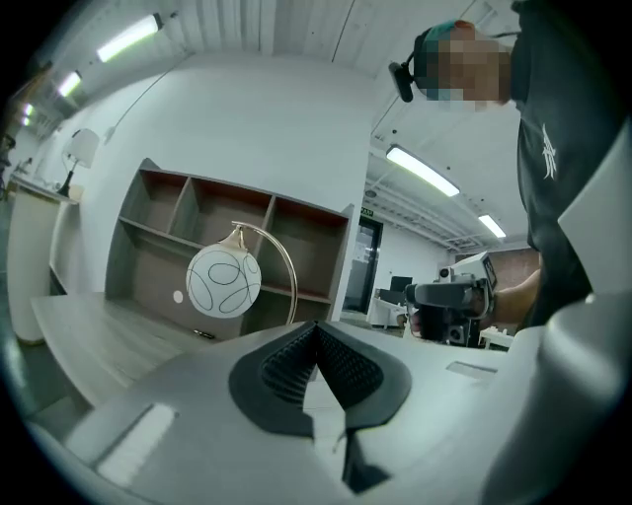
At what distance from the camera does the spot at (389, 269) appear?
The depth is 3.54 metres.
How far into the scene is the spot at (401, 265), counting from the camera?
Roughly 3.60 metres from the viewpoint.
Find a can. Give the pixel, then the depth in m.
I can't spot any can.
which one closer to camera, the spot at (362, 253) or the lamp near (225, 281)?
The lamp near (225, 281), it seems.
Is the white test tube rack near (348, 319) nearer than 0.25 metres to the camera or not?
I don't see a white test tube rack.
